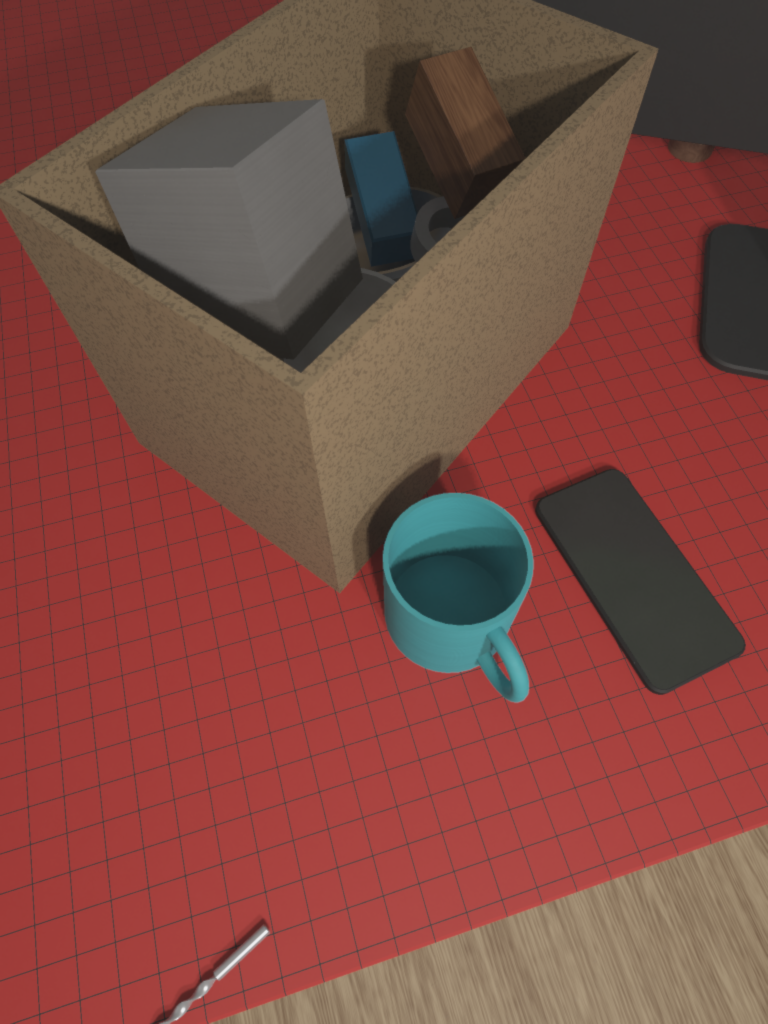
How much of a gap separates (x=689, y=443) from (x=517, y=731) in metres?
0.259

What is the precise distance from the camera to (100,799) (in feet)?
1.340

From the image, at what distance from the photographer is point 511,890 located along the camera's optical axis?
1.261 feet

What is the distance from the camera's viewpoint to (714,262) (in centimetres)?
59.5

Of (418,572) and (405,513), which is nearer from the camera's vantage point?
(405,513)

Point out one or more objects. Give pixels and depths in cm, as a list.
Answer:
- block (381, 196): 46.1 cm

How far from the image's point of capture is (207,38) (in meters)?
0.780

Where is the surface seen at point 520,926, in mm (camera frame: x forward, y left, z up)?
(1004, -200, -606)

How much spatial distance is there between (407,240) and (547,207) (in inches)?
4.44

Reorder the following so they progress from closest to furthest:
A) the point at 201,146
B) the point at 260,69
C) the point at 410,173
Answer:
the point at 201,146 < the point at 260,69 < the point at 410,173

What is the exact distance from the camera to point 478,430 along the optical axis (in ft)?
1.724

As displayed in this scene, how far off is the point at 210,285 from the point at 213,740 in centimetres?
26.8

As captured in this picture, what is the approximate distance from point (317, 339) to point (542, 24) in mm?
227

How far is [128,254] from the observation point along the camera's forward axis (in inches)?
16.09

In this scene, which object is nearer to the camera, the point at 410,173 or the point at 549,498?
the point at 549,498

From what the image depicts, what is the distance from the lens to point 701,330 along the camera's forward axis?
56.5 centimetres

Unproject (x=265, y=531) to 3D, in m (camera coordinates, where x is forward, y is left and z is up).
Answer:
(0.474, 0.082, -0.013)

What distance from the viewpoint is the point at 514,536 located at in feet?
1.312
